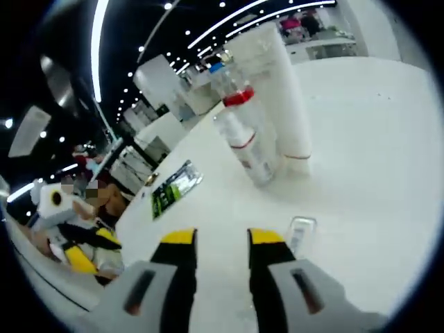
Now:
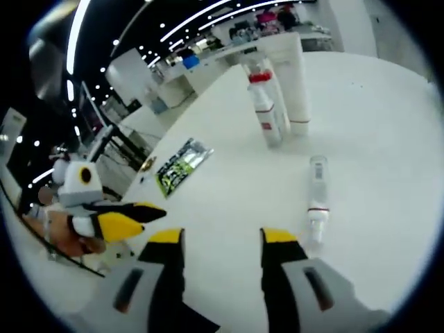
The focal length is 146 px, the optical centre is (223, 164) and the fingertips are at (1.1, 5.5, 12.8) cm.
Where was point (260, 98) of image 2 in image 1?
[232, 130]
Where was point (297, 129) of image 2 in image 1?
[293, 164]
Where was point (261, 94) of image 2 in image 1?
[233, 123]
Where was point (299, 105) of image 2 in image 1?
[289, 136]
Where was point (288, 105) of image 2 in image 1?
[277, 134]
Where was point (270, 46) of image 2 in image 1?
[241, 51]
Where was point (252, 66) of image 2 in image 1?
[226, 84]
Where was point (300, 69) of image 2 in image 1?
[287, 83]
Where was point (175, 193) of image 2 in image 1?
[161, 218]
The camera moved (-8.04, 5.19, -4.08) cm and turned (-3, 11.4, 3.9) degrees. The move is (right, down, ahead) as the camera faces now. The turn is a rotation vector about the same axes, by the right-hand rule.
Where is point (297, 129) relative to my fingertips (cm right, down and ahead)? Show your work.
Same point in image 1: (293, 164)
Lens distortion: too large to triangulate
Depth ≈ 24.1 cm
Right of the camera ≈ 13.9 cm
Down from the camera ≈ -6.6 cm
Offset = (right, down, depth) − fingertips = (13.9, -6.6, 24.1) − (1.1, 5.5, 12.8) = (12.8, -12.1, 11.3) cm
If I closed now, would that point be between the fingertips? no
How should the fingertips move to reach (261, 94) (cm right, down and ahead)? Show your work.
Same point in image 1: (233, 123)
Lens distortion: too large to triangulate
Depth ≈ 19.4 cm
Right of the camera ≈ 5.8 cm
Down from the camera ≈ -10.6 cm
Offset = (right, down, depth) − fingertips = (5.8, -10.6, 19.4) − (1.1, 5.5, 12.8) = (4.7, -16.1, 6.6) cm
If I closed now, would that point be between the fingertips? no
